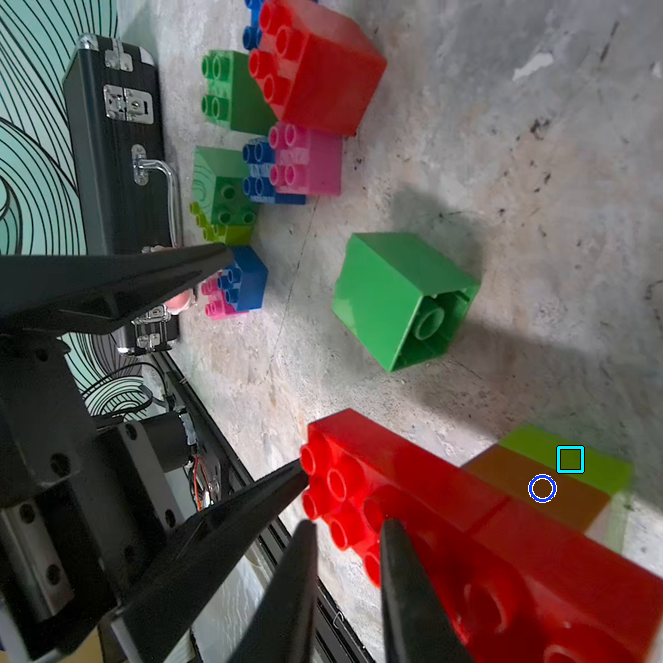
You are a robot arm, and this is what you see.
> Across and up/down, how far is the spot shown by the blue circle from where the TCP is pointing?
You'd go 5.1 centimetres right and 1.0 centimetres up.
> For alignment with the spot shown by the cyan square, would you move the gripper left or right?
That's right.
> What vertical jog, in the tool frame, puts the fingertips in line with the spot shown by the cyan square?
Shift 0.8 centimetres up to line up.
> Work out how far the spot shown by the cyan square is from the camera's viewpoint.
It's about 10.8 centimetres away.
